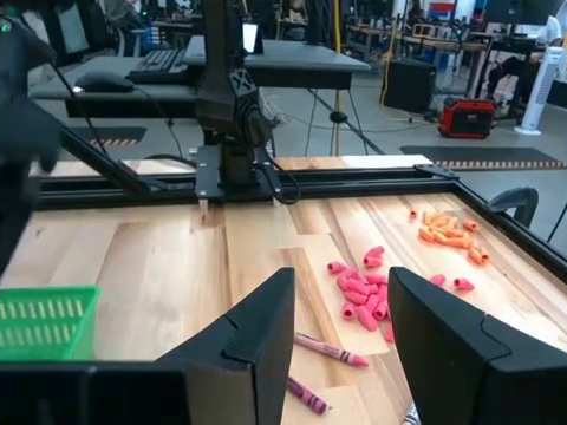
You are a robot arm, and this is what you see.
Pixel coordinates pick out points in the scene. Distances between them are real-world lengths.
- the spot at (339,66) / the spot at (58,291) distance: 84.0 centimeters.
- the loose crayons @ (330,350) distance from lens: 33.0 centimeters.
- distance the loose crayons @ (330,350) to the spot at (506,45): 431.9 centimeters.
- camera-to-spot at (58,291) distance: 31.3 centimeters.
